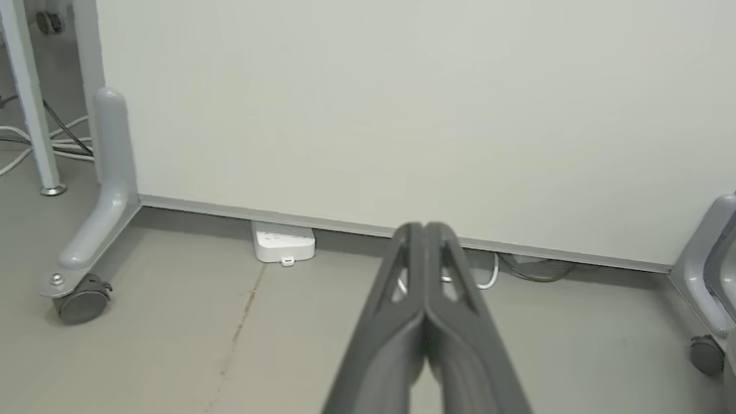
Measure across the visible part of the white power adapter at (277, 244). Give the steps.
Actual size ~ 9.3 cm
Edges: (255, 241), (314, 249)
Apparent size = sqrt((314 - 255)**2 + (249 - 241)**2) = 60 px
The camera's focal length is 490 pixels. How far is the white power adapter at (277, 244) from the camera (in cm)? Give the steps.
Distance from the camera = focal length * actual size / apparent size = 490 * 9.3 / 60 = 76.0 cm
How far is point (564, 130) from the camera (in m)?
0.717
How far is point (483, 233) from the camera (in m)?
0.814
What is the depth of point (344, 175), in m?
0.736
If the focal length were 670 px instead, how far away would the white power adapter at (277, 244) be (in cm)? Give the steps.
Distance from the camera = focal length * actual size / apparent size = 670 * 9.3 / 60 = 103.9 cm
